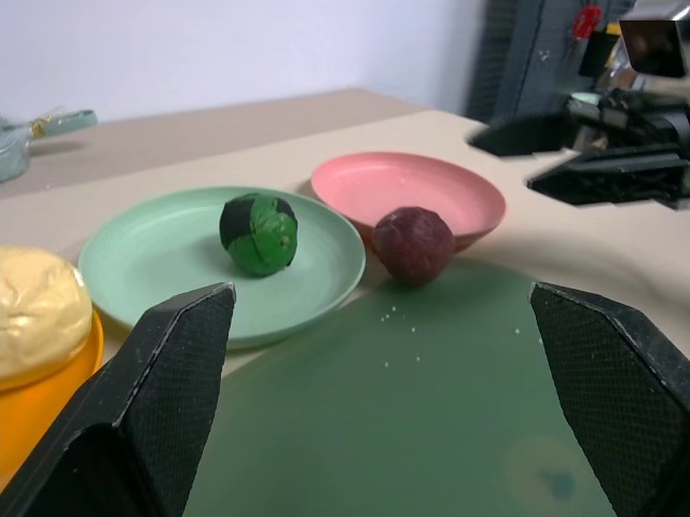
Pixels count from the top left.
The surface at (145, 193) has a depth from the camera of 40.9 cm.
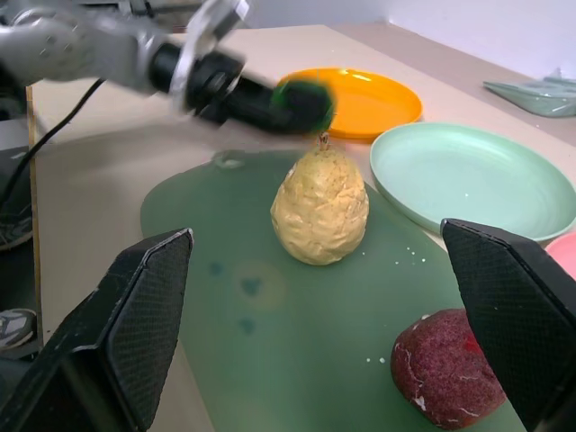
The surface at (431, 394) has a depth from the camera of 16.3 cm.
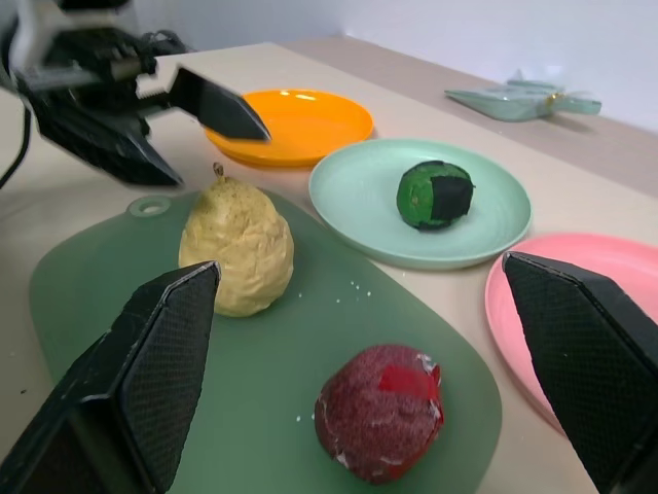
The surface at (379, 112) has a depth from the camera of 54.6 cm.
